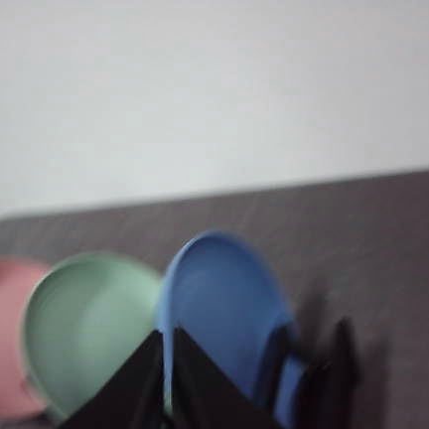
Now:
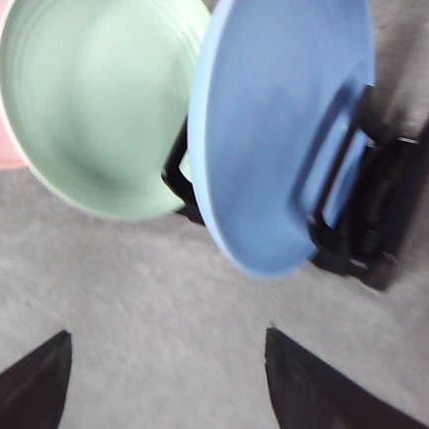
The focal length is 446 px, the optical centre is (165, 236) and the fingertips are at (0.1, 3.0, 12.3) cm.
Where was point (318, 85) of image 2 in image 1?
[252, 333]
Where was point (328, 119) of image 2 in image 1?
[266, 357]
